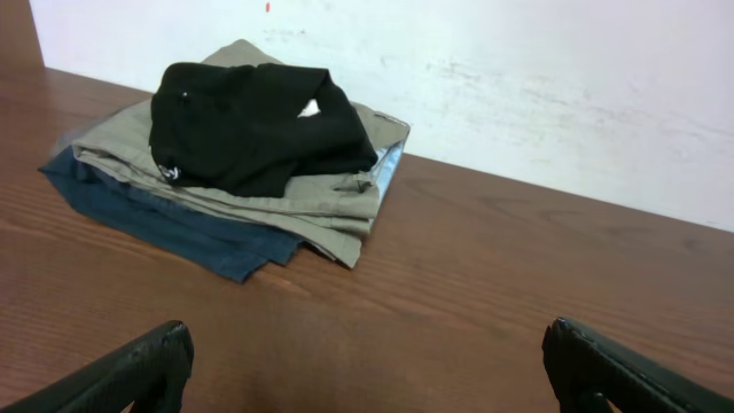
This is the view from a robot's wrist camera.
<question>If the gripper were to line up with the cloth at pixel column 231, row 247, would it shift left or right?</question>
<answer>left</answer>
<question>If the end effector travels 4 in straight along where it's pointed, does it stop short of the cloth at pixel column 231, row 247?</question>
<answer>yep</answer>
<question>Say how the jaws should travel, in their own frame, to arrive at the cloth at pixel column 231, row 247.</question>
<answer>4.8 in left, 4.0 in down and 8.1 in forward</answer>
